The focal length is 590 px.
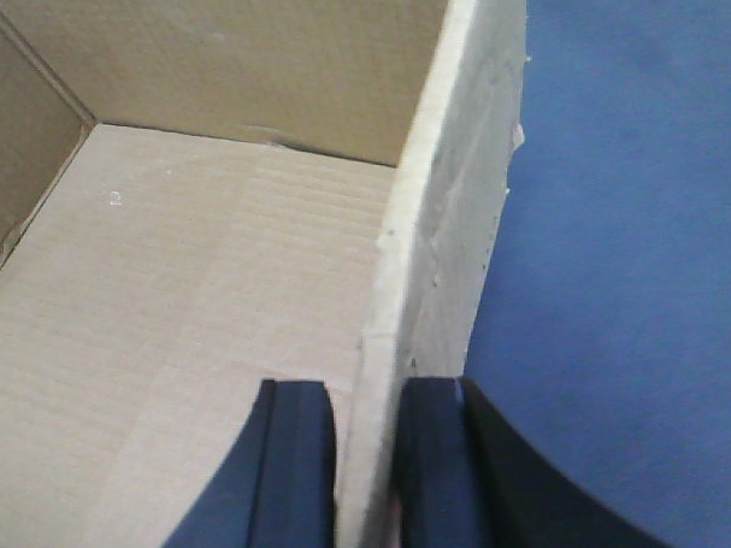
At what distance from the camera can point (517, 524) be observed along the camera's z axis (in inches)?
2.67

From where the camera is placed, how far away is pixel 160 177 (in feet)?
1.181

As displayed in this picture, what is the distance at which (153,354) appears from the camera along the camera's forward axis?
30.8cm

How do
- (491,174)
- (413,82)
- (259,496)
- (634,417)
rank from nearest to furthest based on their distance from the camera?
(259,496) → (491,174) → (413,82) → (634,417)

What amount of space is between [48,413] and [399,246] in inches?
10.97

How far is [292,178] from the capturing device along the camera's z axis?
339 millimetres

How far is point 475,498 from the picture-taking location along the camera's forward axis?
8.0 cm

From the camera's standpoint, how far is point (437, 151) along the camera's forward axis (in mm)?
100

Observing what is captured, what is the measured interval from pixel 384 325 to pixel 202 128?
29.9 cm

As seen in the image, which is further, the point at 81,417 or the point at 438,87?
the point at 81,417

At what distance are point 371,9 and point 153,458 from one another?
0.728 ft

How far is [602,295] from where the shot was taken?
0.447 metres

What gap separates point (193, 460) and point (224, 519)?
0.222 meters

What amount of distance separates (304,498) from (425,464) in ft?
0.060

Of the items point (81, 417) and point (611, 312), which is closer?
point (81, 417)

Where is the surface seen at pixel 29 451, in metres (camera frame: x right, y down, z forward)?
(-0.166, 0.087, 0.299)

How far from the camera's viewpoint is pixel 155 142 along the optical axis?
373 millimetres

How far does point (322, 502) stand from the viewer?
0.077 metres

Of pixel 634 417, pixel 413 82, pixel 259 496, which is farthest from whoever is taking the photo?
pixel 634 417

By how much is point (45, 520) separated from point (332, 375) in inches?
5.88

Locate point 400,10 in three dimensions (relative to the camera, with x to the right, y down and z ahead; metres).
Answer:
(0.013, -0.102, 0.230)

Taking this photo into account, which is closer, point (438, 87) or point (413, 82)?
point (438, 87)

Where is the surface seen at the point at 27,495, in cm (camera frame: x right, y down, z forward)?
(-16.1, 10.5, 28.8)
